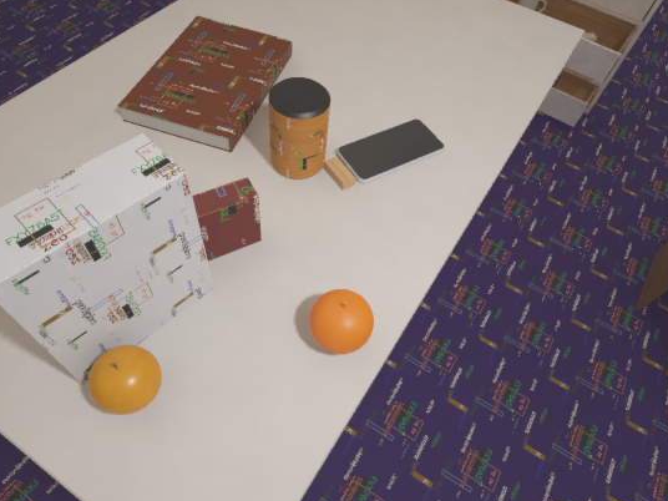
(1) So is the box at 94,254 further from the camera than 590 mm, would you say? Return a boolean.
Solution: false
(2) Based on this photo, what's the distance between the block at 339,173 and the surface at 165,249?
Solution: 280 mm
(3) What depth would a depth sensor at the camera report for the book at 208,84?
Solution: 702 mm
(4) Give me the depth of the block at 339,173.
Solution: 642 mm
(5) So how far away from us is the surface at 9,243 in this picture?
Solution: 340 mm
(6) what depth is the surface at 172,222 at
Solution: 418 mm
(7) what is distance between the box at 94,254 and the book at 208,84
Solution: 410 mm
